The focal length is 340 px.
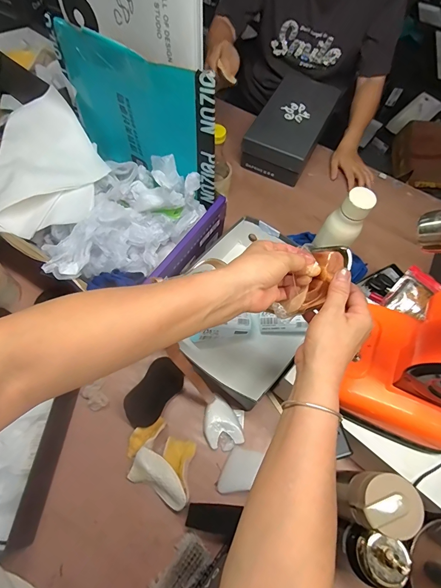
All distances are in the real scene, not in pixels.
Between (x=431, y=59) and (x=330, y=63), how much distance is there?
4.782 feet

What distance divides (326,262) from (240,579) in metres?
0.331

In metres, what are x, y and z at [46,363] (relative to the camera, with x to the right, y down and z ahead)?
(-0.133, 0.054, 0.250)

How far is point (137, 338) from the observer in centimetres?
29.0

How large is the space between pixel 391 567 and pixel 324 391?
284 mm

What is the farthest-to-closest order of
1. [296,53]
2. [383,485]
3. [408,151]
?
1. [408,151]
2. [296,53]
3. [383,485]

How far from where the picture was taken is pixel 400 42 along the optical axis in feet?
6.961

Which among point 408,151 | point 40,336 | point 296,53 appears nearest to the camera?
point 40,336

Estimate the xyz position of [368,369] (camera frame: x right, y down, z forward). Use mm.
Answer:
(216, 111, 499)

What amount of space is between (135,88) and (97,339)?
503mm

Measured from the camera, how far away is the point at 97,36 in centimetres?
54.6

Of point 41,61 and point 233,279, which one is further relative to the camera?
point 41,61

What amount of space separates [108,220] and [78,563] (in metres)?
0.567

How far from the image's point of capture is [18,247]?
60.3 centimetres

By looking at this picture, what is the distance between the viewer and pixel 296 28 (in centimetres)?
94.3

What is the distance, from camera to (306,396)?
32.7 centimetres

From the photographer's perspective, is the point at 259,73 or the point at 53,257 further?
the point at 259,73

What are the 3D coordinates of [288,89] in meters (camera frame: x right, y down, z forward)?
(0.177, -0.540, 0.920)

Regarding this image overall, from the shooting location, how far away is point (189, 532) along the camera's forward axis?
0.522m

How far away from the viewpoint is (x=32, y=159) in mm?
671

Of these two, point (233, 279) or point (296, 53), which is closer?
point (233, 279)

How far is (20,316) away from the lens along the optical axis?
0.820ft

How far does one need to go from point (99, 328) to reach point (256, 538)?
213 mm
